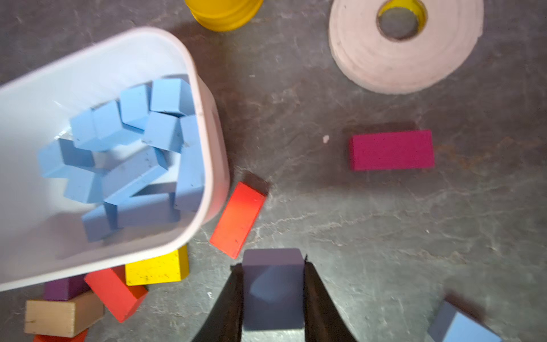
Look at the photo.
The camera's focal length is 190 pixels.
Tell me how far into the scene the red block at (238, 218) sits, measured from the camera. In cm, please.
around 17.6 cm
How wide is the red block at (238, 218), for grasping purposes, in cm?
around 2.9 cm
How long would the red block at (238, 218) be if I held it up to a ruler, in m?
around 0.060 m
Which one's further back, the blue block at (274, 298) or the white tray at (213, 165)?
the white tray
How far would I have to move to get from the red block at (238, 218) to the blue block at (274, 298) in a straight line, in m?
around 0.096 m
